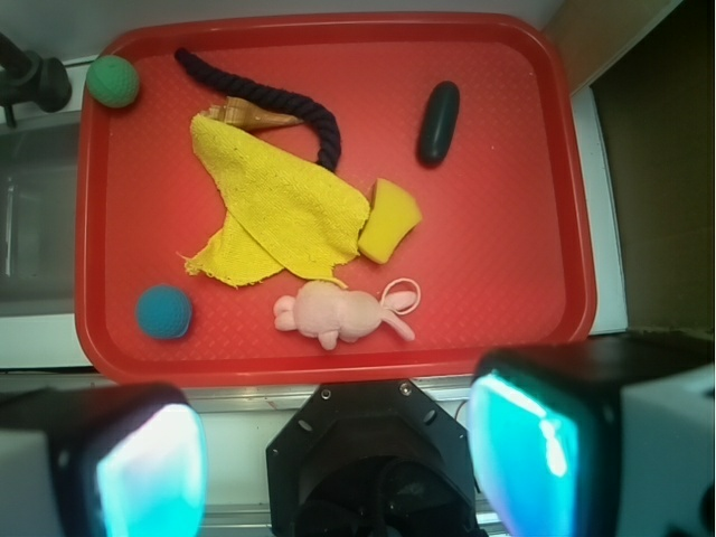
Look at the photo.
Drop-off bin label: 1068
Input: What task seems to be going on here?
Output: A gripper seems to be getting ready to pick up assorted objects from a surface.
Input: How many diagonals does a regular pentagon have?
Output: A regular pentagon has five diagonals.
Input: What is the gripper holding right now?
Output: Nothing
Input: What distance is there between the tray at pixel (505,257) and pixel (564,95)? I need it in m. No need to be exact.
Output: 0.15 metres
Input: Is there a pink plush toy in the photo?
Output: Yes, there is.
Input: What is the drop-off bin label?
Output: 1068
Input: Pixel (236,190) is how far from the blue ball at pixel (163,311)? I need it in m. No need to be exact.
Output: 0.10 metres
